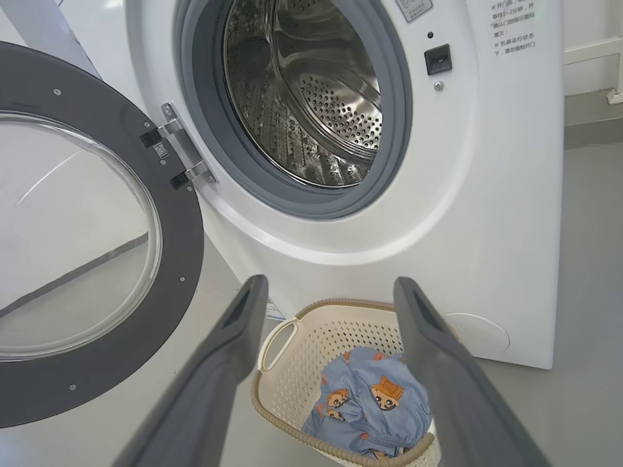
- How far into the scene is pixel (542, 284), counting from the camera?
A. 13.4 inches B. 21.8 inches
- A. 13.4 inches
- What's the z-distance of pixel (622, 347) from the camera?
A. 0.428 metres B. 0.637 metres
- A. 0.428 metres
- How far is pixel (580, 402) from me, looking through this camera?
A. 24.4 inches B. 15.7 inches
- B. 15.7 inches
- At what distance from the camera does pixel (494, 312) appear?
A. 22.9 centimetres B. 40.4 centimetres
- B. 40.4 centimetres
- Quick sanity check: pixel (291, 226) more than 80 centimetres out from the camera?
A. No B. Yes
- A. No
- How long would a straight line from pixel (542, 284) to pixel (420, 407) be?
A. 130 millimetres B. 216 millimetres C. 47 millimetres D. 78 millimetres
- B. 216 millimetres
